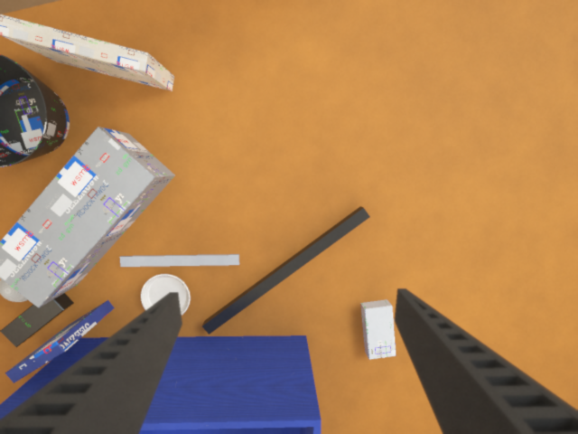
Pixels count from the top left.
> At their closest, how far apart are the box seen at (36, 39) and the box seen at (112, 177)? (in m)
0.059 m
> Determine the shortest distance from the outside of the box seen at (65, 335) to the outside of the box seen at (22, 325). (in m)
0.017 m
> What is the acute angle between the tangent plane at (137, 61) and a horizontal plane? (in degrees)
0°
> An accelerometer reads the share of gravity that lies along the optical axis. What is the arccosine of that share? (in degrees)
9°
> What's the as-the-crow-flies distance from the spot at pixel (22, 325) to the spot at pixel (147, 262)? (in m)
0.163 m
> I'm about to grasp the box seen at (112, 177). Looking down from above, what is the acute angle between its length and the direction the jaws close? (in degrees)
46°
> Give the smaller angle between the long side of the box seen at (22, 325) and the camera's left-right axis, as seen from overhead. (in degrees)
38°
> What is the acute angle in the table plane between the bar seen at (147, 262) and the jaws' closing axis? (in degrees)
1°
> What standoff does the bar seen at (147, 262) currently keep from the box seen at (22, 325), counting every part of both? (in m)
0.079 m
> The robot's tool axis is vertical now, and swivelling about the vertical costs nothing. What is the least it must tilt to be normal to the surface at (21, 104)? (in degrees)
0°
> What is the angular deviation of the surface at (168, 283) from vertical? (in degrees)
90°
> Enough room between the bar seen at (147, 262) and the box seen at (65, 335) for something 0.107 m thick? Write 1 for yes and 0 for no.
0
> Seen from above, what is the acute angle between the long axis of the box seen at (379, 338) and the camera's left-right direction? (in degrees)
83°
